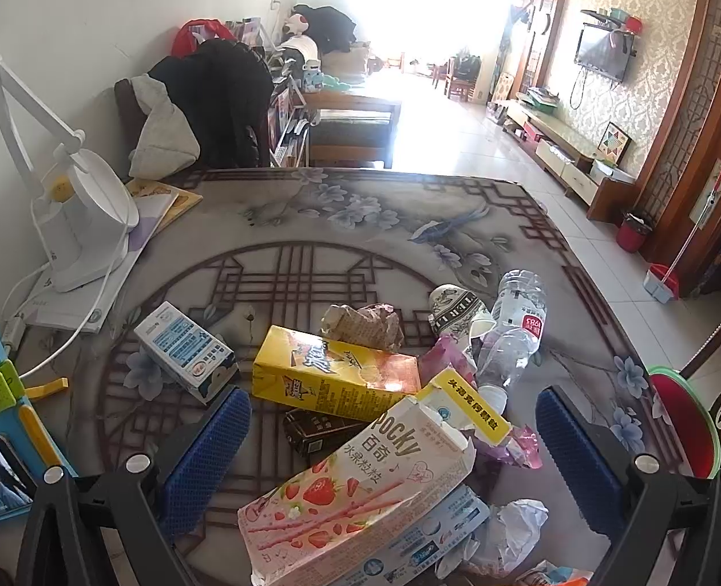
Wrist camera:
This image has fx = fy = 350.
Looking at this photo, what's the depth of point <454, 541> (feet)? -> 0.6
Looking at this photo, what's the depth of point <400, 167> (feet)? -> 7.6
Looking at this photo, what's the depth of point <633, 87> (feet)? -> 5.9
Looking at this photo, what's the depth of point <587, 39> (feet)? -> 6.9
Looking at this photo, what's the depth of point <574, 197> (feet)? -> 7.8
Looking at this photo, what's the depth of point <385, 352> (feet)? -> 1.0
Depth reading at point <320, 472> (feet)? -> 0.7
